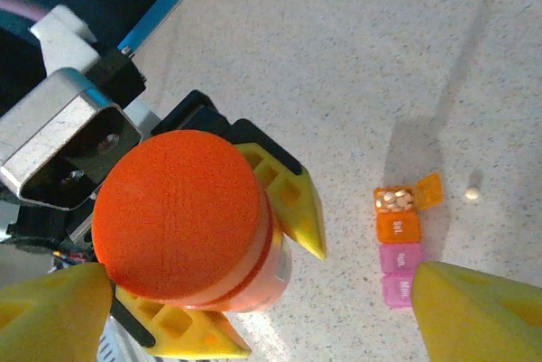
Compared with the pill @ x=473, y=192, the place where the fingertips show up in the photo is lower.
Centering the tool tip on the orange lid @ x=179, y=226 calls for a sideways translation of 2.1 centimeters to the left.
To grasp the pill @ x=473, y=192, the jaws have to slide right.
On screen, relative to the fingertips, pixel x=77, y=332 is lower.
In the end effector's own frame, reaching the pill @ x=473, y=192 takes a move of 21.1 centimeters to the right, 11.8 centimeters down and 22.1 centimeters forward.
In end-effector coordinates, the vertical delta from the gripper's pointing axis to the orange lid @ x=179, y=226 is 1.4 centimeters up.
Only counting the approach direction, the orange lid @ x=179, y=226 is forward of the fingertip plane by 0.5 centimeters.
